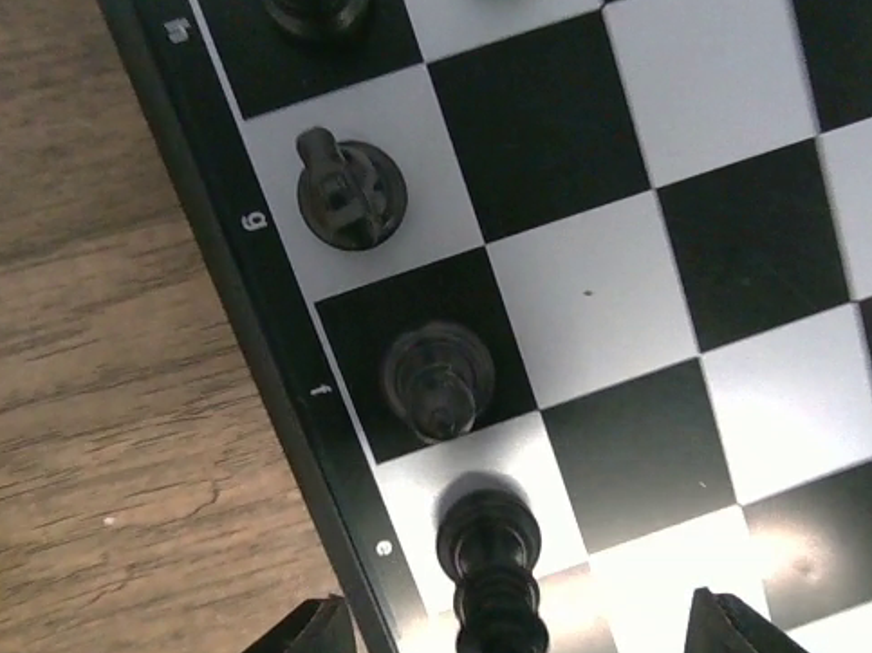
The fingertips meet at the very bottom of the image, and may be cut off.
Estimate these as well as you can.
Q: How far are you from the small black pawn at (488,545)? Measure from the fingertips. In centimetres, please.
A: 3.0 cm.
